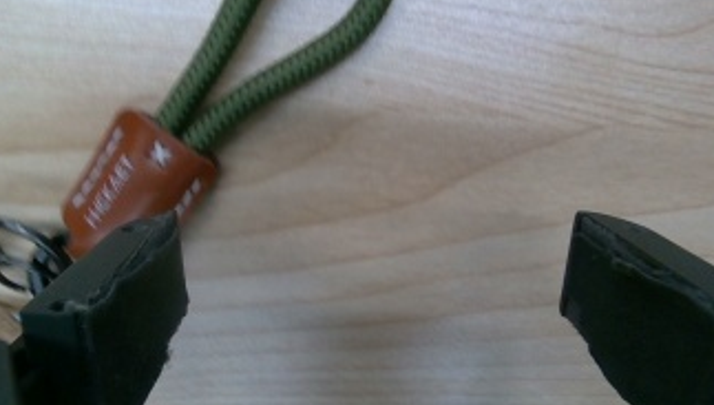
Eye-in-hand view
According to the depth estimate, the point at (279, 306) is 124 millimeters from the camera.
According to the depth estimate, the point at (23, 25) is 109 millimeters from the camera.
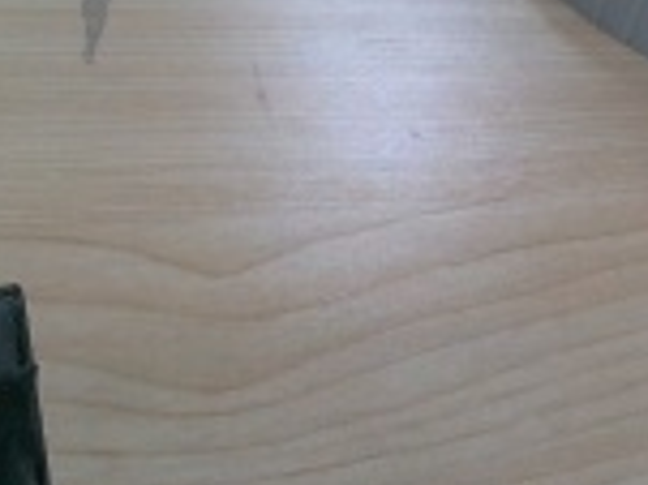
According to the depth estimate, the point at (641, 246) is 175 millimeters from the camera.
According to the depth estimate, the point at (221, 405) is 142 millimeters from the camera.
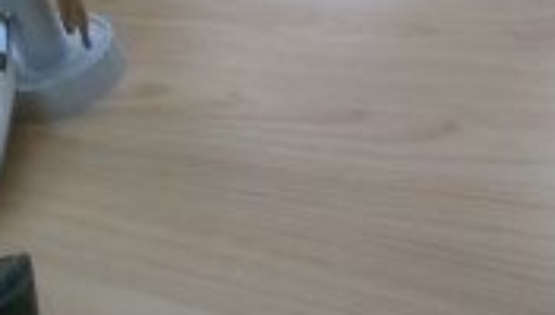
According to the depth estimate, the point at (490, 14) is 283 millimeters from the camera.
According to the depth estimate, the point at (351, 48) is 282 millimeters from the camera.
